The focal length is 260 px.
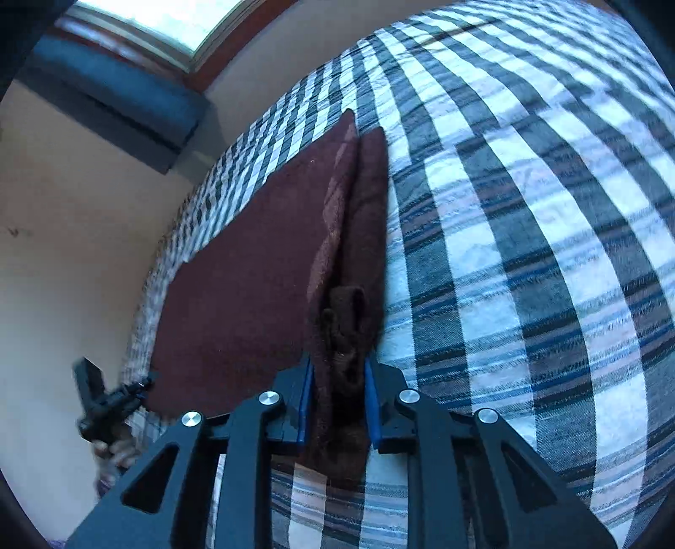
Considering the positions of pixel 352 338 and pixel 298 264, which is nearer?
pixel 352 338

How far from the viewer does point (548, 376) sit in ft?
0.21

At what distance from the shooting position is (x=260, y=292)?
7.20 inches

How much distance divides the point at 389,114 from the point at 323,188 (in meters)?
0.09

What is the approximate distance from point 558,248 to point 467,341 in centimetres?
5.5

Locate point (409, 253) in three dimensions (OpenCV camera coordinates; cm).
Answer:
(3.4, -1.5, 12.5)

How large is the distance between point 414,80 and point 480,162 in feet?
0.49

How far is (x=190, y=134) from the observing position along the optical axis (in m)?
0.59

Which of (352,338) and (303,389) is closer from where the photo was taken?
(303,389)

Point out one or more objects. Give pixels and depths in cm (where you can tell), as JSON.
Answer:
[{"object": "wall", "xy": [63, 254]}, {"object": "ribbed cuff", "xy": [346, 321], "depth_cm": 12.2}, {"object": "checked bed cover", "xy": [527, 254], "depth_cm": 8.4}]

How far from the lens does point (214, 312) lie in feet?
0.72

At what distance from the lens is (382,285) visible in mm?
128

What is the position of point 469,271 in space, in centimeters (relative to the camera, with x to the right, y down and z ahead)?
(5.5, -0.5, 10.0)

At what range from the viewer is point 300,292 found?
155 millimetres

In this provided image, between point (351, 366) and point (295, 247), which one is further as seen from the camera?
point (295, 247)

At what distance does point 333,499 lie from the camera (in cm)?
9.5

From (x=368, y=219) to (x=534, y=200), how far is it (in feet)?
0.30

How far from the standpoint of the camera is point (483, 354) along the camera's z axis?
8.4 cm
